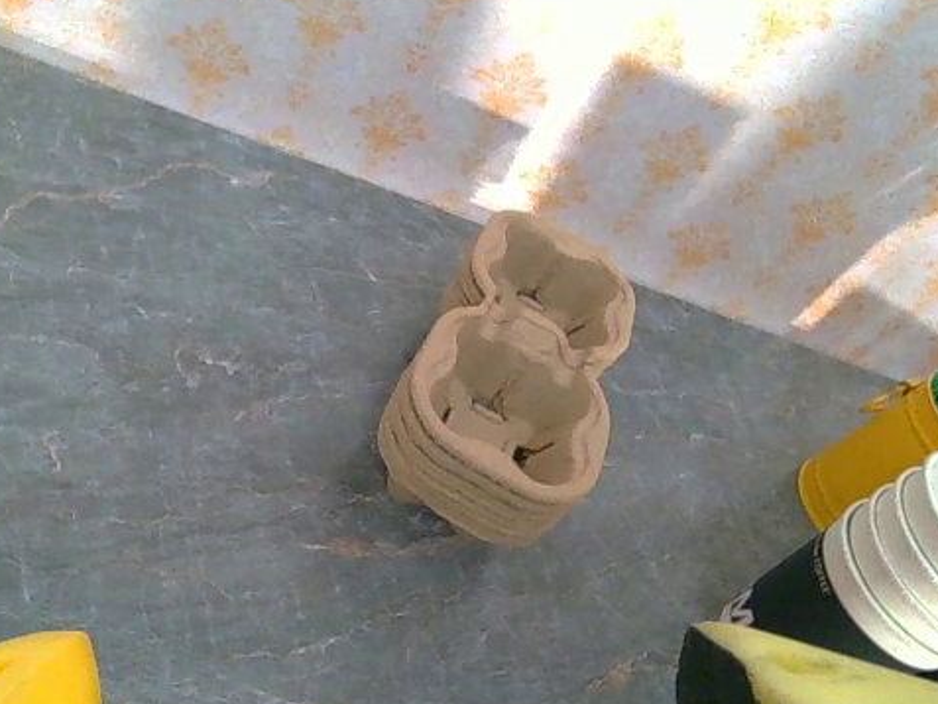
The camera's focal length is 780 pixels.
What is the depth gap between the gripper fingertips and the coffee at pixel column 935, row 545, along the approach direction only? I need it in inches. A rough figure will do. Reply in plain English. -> Approx. 8 inches.
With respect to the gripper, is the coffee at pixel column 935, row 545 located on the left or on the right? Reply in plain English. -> Right, I think.
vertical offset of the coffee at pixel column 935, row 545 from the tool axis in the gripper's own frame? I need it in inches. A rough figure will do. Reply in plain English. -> You'd move 6 inches down.
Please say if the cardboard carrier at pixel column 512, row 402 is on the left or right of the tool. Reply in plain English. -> From what I can see, right.
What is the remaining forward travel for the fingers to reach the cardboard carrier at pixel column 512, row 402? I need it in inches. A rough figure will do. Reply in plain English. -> About 12 inches.
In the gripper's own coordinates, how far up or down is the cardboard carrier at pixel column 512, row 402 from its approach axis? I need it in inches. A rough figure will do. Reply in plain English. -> Move the gripper 5 inches down.
